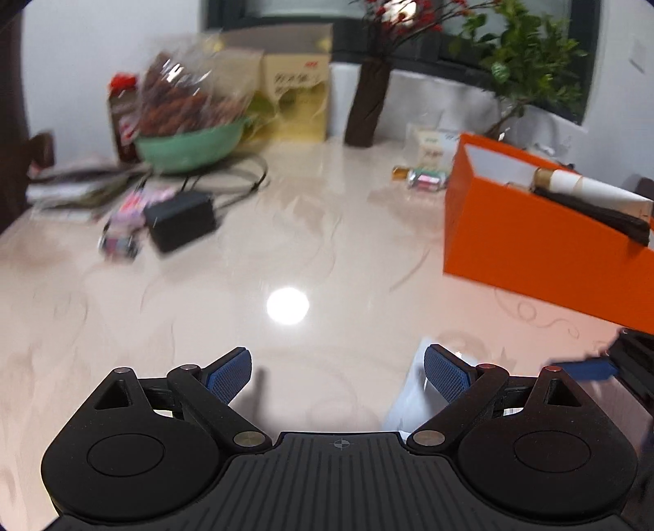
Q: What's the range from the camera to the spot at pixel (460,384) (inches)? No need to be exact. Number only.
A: 4
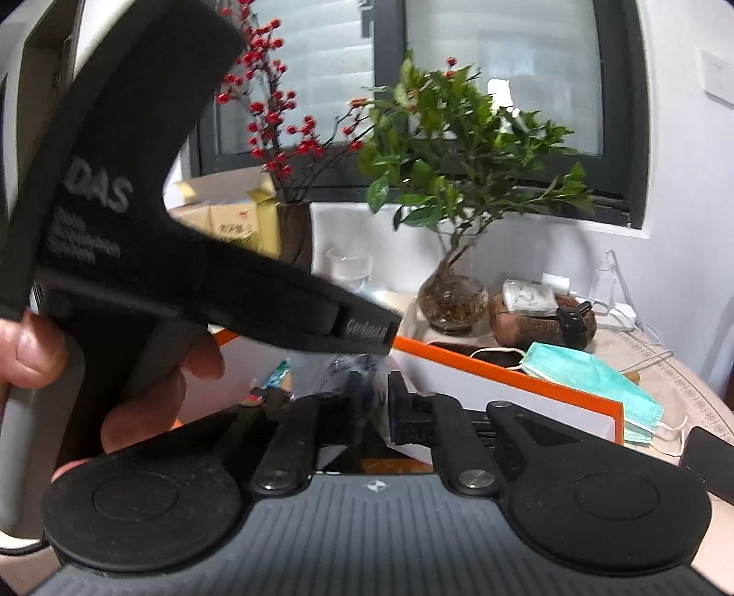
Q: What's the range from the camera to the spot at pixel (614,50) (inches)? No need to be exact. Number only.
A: 14
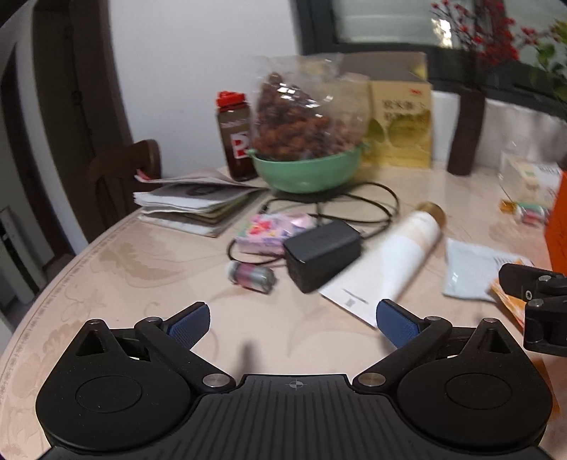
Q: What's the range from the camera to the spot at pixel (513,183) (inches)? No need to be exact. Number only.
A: 12
